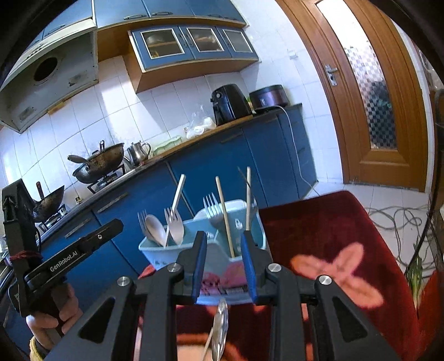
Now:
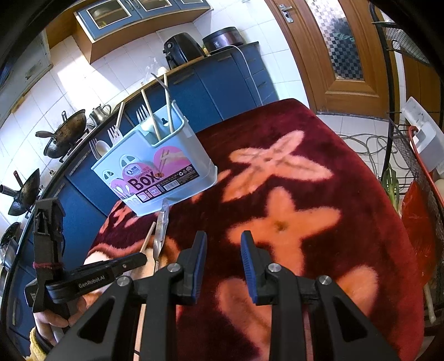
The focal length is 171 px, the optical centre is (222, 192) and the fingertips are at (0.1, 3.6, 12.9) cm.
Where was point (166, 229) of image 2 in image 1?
[227, 334]
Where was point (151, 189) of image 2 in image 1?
[211, 289]
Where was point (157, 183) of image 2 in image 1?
[220, 287]
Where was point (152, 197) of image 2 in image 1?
[208, 294]
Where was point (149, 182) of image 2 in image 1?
[211, 284]
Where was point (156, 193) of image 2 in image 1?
[214, 292]
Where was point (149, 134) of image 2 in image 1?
[220, 235]
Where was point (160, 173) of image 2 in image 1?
[227, 281]
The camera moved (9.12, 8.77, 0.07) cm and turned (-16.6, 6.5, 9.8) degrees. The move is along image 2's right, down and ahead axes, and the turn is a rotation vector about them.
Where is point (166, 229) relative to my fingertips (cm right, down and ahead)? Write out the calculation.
Match in image 1: (227, 334)
Lens distortion: too large to triangulate
Depth by eye: about 23.5 cm
Right of the camera: about -8.1 cm
Down from the camera: about 5.4 cm
From the fingertips = (right, down, depth) - fingertips = (-8.1, 5.4, 23.5) - (0.1, 3.6, 12.9) = (-8.2, 1.8, 10.6) cm
Would closing now pinch that exact spot? no
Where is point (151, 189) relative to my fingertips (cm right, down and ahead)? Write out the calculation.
Match in image 1: (211, 289)
Lens distortion: too large to triangulate
Depth by eye: about 26.5 cm
Right of the camera: about -11.7 cm
Down from the camera: about -0.6 cm
From the fingertips = (right, down, depth) - fingertips = (-11.7, -0.6, 26.5) - (0.1, 3.6, 12.9) = (-11.8, -4.2, 13.6) cm
Would closing now pinch that exact spot? no
